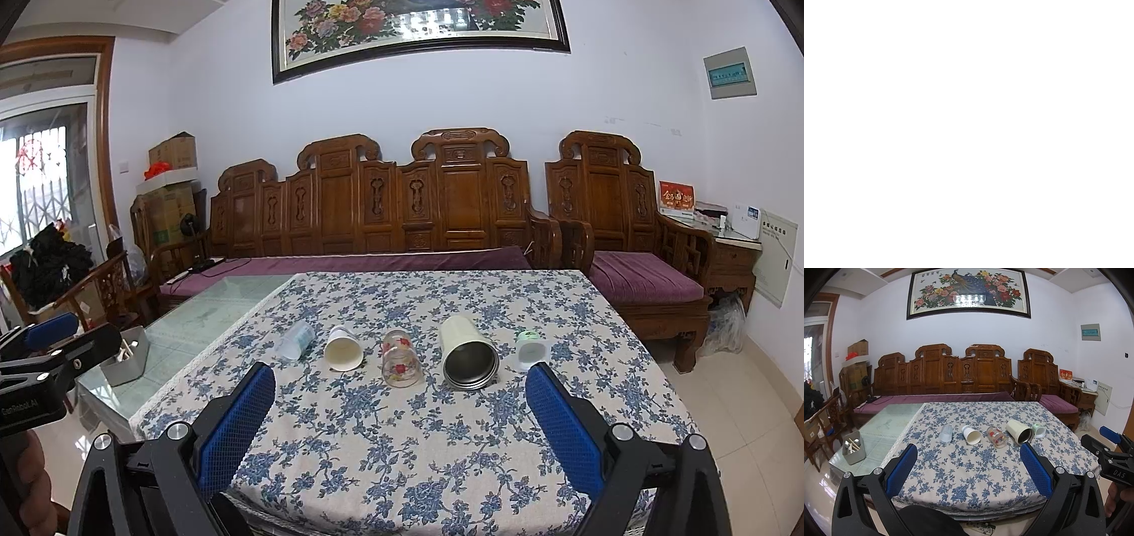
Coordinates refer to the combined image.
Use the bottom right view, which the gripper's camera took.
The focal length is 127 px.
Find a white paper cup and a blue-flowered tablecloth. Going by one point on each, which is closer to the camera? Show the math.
White paper cup: at (971, 435), depth ≈ 53.8 cm
Blue-flowered tablecloth: at (969, 474), depth ≈ 39.7 cm
Comparison: 39.7 < 53.8
Answer: blue-flowered tablecloth
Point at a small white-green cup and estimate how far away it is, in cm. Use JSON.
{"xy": [1039, 430], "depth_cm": 55.7}
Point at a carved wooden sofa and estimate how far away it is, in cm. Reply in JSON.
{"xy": [944, 375], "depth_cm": 163.2}
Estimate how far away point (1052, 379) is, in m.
1.58
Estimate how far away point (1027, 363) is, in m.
1.58
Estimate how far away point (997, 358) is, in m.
1.58
